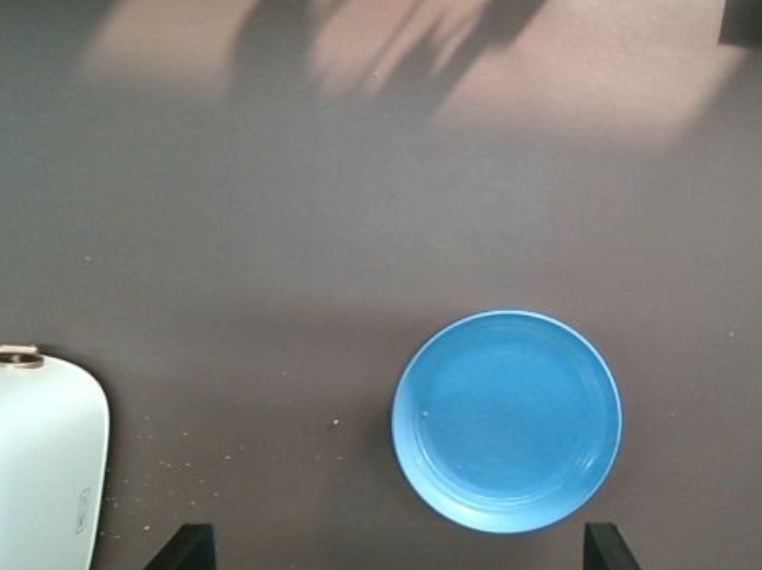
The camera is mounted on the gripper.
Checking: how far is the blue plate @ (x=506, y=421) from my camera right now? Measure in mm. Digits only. 558
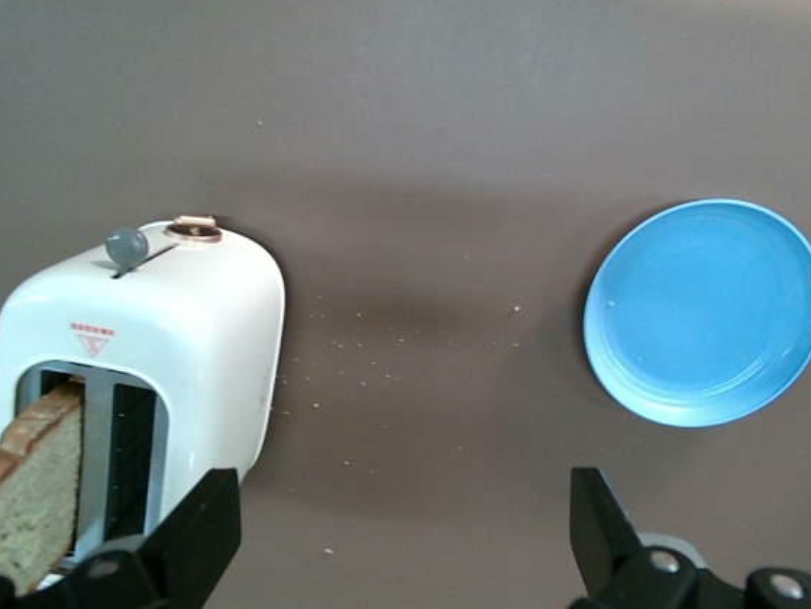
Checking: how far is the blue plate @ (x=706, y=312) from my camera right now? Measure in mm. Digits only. 478
